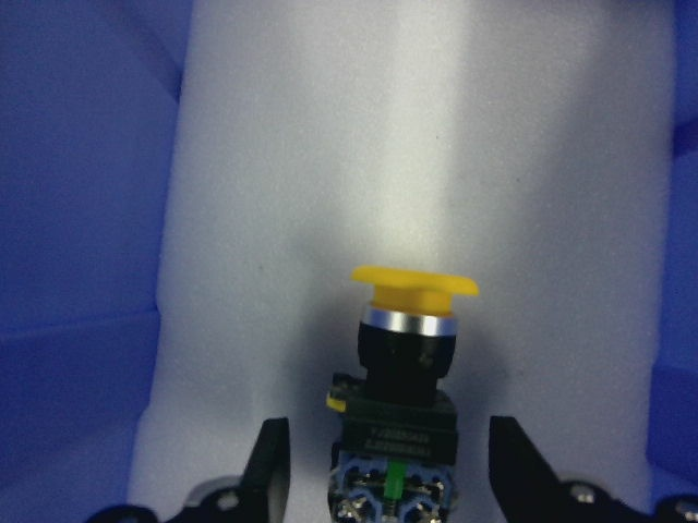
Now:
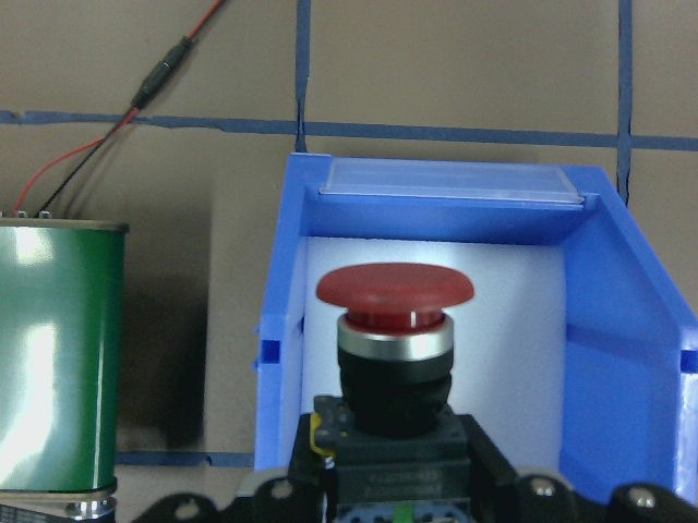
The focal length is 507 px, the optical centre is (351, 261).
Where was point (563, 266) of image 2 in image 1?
[670, 22]
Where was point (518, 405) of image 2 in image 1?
[579, 271]
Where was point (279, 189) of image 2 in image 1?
out of view
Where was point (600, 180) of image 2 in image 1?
out of view
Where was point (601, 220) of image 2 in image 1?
out of view
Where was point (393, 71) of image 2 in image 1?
out of view
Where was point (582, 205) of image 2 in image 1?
out of view
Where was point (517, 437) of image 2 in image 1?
[574, 331]
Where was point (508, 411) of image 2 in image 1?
[560, 280]
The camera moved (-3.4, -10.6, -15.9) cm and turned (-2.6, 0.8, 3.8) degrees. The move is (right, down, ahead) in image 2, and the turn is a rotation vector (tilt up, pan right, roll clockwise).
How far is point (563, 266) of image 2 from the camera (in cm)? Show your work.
Match in image 1: (670, 22)
Lens distortion: small
Without the rotation = (670, 22) rotated by (2.6, -0.8, -3.8) degrees = (650, -25)
Shift in y = -25 - 266 = -291 px
Pixels from centre = -25 - 261 = -286 px
Depth = (focal length * move down - pixels from centre * move ahead) / shift = (507 * (-10.6) - (-286) * (-15.9)) / (-291) = (-5374.2 - 4547.4) / (-291) = -9921.6 / (-291) = 34.1 cm
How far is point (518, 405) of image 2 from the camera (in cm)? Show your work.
Match in image 1: (579, 271)
Lens distortion: small
Without the rotation = (579, 271) rotated by (2.6, -0.8, -3.8) degrees = (570, 233)
Shift in y = 233 - 405 = -172 px
Pixels from centre = 233 - 261 = -28 px
Depth = (focal length * move down - pixels from centre * move ahead) / shift = (507 * (-10.6) - (-28) * (-15.9)) / (-172) = (-5374.2 - 445.2) / (-172) = -5819.4 / (-172) = 33.8 cm
